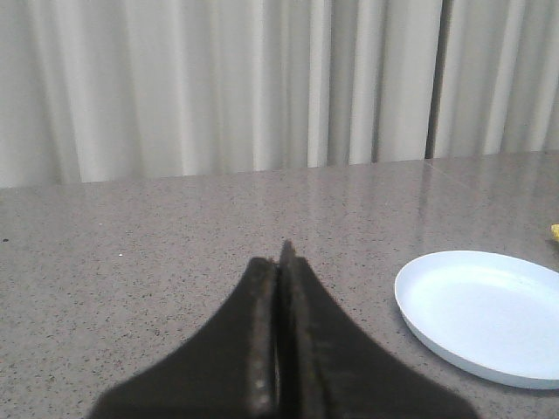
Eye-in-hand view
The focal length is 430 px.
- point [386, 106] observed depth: 0.84 m
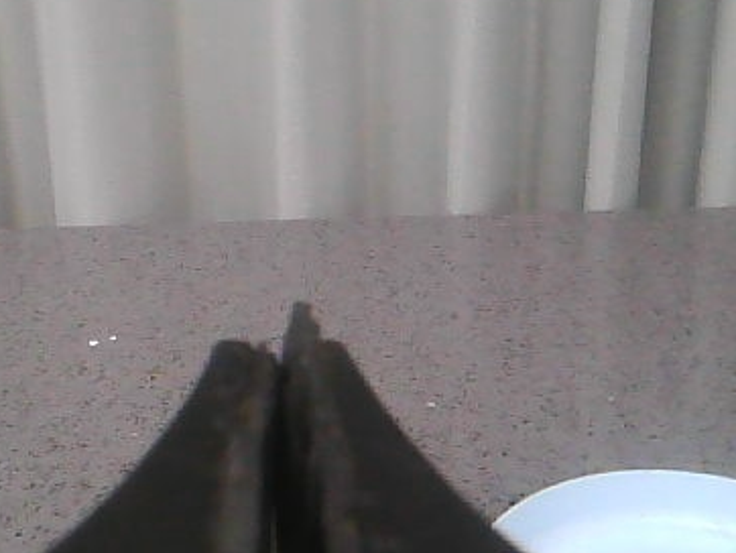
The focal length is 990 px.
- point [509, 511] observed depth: 0.43 m
